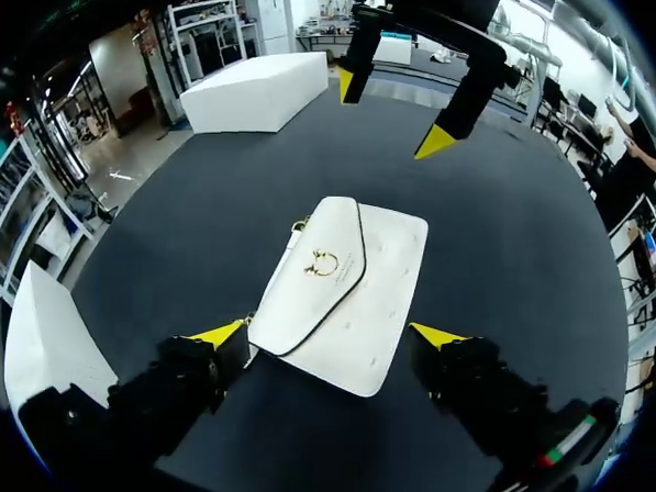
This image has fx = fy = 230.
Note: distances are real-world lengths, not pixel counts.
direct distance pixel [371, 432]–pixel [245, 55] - 417.0 cm.
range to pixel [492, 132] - 52.9 cm.
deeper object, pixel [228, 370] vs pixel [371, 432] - Pixel [371, 432].
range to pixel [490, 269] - 28.0 cm.
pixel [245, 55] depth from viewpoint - 254.3 cm.
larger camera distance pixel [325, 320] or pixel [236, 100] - Pixel [236, 100].
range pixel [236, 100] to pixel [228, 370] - 57.8 cm.
